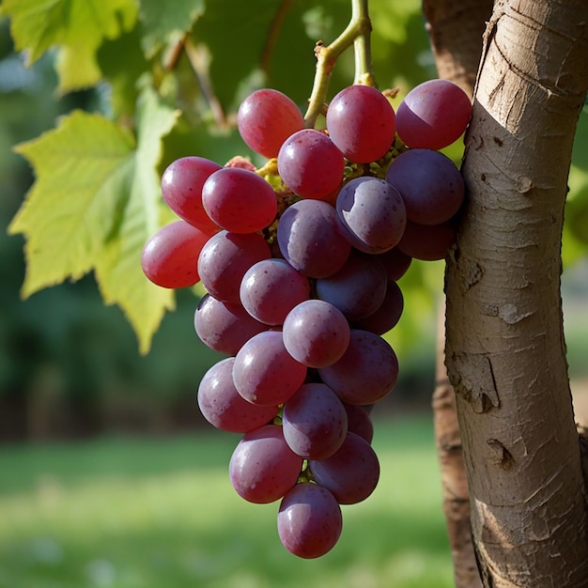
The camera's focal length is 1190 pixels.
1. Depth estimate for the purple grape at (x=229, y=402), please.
Approx. 39.0 cm
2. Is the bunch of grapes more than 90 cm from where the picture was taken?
Nope
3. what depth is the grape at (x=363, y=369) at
Approx. 37.8 cm
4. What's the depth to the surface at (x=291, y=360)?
Approx. 37.6 cm
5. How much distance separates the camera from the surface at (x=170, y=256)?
Approx. 40.5 cm
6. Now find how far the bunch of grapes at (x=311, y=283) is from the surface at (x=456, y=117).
Approx. 7.2 cm
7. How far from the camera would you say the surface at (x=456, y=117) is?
Approx. 38.8 cm
